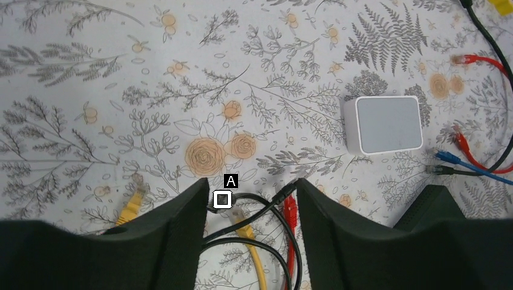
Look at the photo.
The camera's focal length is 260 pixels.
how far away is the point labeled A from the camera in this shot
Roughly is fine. Roughly 26 cm
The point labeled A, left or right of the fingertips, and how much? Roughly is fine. Left by 3 cm
